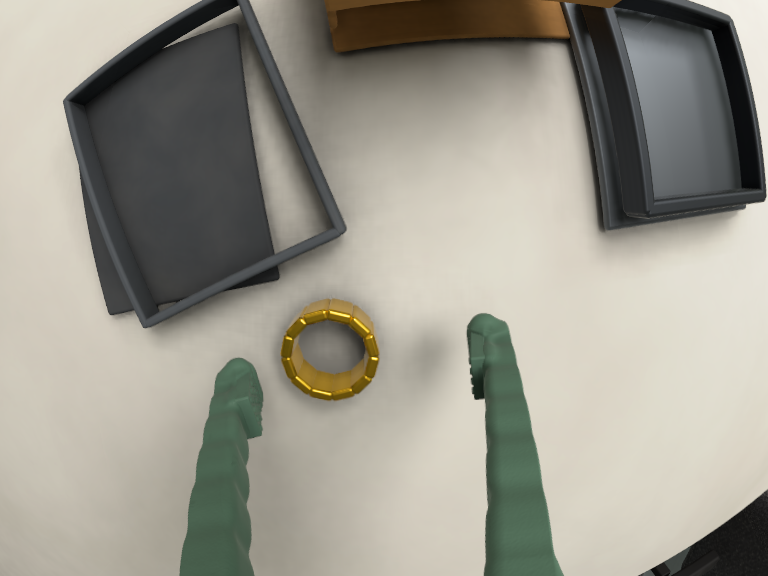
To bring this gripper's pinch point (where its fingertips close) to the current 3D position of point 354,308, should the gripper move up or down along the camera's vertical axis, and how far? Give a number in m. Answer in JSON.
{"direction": "up", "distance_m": 0.023}

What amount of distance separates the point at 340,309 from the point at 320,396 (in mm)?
48

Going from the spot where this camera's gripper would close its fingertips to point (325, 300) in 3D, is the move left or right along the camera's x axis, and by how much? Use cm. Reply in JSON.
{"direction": "left", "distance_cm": 2.1}

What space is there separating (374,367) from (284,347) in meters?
0.05

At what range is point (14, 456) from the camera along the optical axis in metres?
0.22

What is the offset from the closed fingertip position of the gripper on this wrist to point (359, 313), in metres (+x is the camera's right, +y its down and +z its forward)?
(-0.002, -0.020, 0.023)

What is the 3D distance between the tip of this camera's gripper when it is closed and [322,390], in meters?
0.04

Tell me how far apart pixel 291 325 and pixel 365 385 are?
0.159 ft

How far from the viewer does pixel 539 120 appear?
0.19 meters

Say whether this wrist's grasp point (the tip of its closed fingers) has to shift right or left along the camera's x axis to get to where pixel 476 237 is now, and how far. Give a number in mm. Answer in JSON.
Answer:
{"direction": "right", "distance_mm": 61}

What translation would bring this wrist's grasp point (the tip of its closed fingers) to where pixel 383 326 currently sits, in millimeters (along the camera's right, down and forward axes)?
(10, -12, 39)

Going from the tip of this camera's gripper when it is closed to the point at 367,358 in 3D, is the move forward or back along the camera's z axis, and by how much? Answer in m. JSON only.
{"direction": "forward", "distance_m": 0.020}

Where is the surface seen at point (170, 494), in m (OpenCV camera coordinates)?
(-0.166, 0.161, 0.231)

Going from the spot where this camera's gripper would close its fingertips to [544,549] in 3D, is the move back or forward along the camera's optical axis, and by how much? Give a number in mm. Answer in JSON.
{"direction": "back", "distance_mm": 121}

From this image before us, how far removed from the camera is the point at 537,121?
18.9cm

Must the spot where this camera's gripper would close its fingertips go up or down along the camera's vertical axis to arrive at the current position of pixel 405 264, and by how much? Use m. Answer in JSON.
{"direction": "up", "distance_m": 0.046}

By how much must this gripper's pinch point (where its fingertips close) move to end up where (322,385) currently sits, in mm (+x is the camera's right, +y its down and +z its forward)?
(-23, 18, 25)

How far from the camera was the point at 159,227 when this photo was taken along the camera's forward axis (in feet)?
0.60

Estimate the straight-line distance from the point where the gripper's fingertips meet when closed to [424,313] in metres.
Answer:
0.05

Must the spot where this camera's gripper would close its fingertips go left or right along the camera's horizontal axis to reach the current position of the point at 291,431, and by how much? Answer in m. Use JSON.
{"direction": "left", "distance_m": 0.048}
